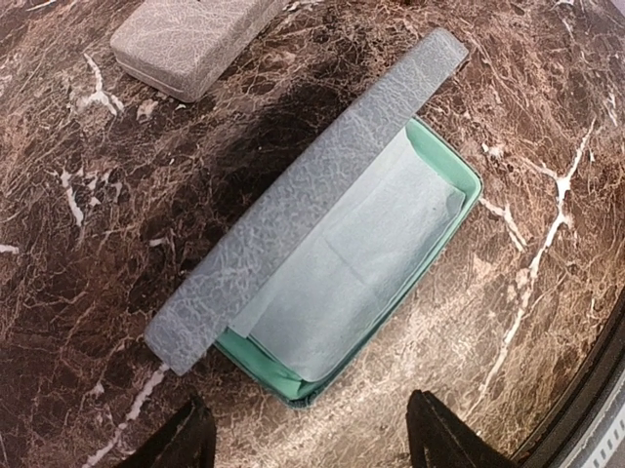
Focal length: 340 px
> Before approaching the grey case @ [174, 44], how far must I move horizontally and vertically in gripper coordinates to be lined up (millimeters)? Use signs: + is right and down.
-72, -119
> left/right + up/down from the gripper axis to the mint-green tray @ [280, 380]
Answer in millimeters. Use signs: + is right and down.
-14, 43
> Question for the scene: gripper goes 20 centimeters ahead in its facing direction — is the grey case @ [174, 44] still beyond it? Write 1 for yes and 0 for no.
0
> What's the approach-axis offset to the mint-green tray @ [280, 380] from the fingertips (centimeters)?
5.1
